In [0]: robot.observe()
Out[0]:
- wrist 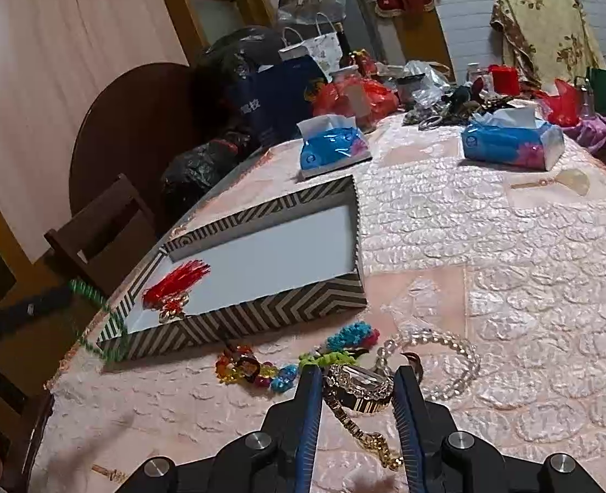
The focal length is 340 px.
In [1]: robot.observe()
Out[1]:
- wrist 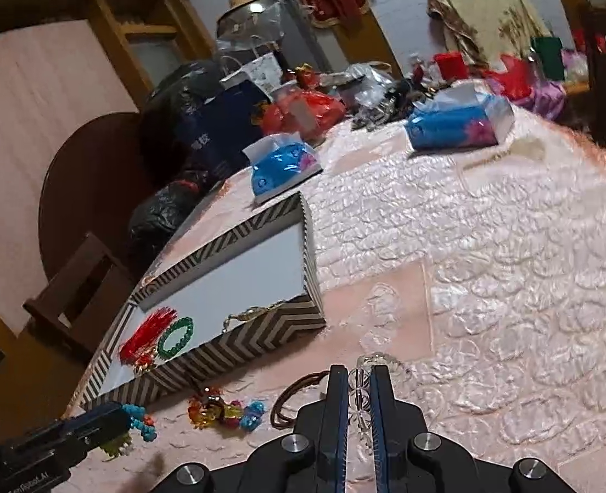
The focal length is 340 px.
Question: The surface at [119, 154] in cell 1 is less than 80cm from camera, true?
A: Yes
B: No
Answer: B: No

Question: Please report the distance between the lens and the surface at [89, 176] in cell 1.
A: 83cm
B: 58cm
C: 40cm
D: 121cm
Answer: D: 121cm

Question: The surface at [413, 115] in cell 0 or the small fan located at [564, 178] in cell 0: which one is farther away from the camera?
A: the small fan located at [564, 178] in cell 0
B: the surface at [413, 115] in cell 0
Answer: B: the surface at [413, 115] in cell 0

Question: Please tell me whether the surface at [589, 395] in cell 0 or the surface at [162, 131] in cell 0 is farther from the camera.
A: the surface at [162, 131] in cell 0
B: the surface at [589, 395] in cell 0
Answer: A: the surface at [162, 131] in cell 0

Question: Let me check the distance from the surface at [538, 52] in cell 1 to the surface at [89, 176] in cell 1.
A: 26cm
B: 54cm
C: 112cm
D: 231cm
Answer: D: 231cm

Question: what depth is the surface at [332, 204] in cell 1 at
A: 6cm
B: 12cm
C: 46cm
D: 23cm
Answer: C: 46cm

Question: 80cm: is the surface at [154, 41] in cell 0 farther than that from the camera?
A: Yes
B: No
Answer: A: Yes

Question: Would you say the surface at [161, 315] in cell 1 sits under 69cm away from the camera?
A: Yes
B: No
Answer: A: Yes

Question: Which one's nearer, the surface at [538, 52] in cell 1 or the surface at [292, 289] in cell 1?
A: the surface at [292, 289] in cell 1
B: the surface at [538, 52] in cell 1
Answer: A: the surface at [292, 289] in cell 1

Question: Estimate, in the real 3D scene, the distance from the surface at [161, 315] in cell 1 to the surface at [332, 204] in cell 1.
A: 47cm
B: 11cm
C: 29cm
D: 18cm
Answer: C: 29cm

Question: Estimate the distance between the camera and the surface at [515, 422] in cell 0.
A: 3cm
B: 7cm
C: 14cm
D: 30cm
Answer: C: 14cm

